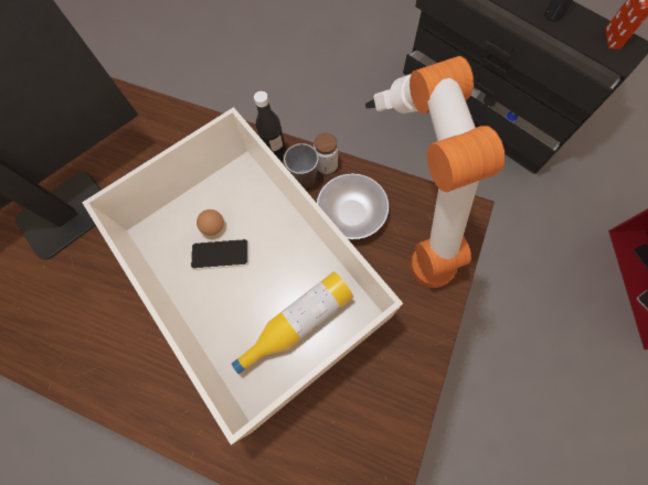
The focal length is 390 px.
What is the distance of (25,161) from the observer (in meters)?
0.850

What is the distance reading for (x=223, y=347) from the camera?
0.906m

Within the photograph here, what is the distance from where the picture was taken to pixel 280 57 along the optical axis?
2.327 meters

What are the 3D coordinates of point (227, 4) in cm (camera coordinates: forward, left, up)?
(248.9, 61.6, 152.7)

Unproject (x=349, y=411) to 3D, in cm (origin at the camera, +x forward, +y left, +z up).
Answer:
(85.5, -5.5, -36.7)

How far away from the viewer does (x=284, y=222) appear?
1.007 m

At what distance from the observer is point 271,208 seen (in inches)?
40.20

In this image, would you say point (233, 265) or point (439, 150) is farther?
point (233, 265)

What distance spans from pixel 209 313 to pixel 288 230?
27.8 centimetres

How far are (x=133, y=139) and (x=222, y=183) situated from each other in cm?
31.0

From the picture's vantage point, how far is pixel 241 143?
1.039 meters

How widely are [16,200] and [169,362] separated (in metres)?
0.499

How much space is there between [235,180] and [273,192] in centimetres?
11.0

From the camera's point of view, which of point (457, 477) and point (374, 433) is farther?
point (457, 477)

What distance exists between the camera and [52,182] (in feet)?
3.519

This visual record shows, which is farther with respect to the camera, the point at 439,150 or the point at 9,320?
the point at 9,320

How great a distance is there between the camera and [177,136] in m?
1.111
